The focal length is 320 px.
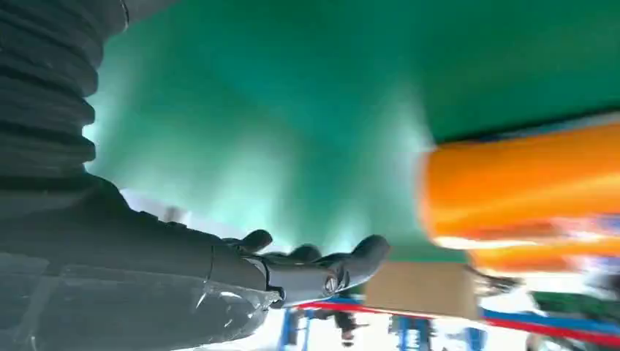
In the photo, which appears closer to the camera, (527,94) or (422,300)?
(527,94)

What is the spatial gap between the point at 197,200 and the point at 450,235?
345mm

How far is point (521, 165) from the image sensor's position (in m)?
0.199

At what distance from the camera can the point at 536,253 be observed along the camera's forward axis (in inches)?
10.86

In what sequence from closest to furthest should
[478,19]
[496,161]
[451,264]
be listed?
[478,19]
[496,161]
[451,264]

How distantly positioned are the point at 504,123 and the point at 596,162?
58 millimetres

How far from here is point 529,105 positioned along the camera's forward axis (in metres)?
0.201

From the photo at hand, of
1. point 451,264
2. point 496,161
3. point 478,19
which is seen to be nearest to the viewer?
point 478,19

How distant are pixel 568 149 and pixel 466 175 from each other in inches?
2.29

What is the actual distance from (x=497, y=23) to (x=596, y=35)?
0.048 meters

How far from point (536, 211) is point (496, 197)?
2.3cm

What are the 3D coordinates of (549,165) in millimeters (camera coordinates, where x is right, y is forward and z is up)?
(146, 191, 7)

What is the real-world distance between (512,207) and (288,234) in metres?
0.431

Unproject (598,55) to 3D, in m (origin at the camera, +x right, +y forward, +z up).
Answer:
(0.147, 0.161, 0.062)

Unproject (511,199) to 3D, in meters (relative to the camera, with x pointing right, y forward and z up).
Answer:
(0.129, 0.201, -0.014)

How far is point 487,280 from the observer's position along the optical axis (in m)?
0.673

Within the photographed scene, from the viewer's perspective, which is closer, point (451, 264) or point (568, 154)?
point (568, 154)

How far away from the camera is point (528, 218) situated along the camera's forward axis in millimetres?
202

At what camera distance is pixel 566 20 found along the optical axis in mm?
145

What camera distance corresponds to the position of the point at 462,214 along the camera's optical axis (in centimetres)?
22.0

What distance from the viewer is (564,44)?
0.513 ft

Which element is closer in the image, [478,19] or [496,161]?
[478,19]

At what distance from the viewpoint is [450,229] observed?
23.1 centimetres
